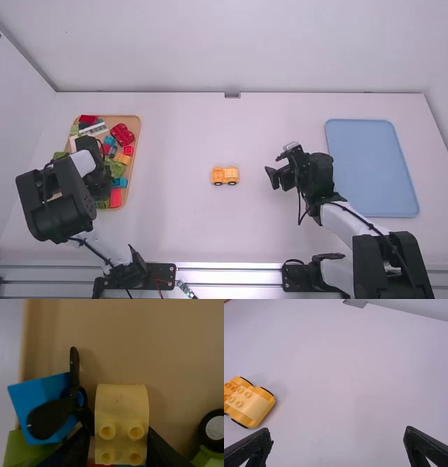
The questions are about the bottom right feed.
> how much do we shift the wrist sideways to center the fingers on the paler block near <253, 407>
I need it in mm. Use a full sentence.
Centering the tool tip on the paler block near <253, 407> calls for a sideways translation of 117 millimeters left.
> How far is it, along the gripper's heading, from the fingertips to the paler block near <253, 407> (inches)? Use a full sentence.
Ignoring sideways offset, the paler block near <253, 407> is ahead of the fingertips along the gripper's pointing direction by 3.4 inches.
